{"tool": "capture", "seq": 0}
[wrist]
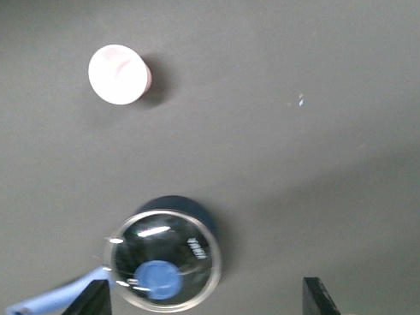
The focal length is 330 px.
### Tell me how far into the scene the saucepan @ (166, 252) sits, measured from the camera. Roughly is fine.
0.50m

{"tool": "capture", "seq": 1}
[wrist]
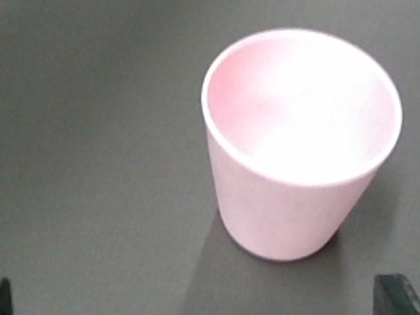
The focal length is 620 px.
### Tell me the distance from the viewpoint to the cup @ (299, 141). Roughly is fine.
0.29m

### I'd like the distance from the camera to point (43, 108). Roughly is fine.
0.33m

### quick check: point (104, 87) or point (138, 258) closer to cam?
point (138, 258)

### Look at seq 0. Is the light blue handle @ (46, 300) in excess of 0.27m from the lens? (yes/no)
yes

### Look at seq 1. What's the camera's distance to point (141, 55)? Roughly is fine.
0.36m

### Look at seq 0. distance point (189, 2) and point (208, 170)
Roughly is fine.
0.26m

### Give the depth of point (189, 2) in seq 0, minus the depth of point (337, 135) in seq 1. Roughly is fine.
0.24m

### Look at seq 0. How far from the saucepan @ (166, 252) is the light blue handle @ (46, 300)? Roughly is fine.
0.22m

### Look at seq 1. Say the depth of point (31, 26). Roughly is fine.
0.37m

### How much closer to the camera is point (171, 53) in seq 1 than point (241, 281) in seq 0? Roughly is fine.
0.23m

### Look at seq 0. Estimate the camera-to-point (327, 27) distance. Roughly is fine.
0.51m

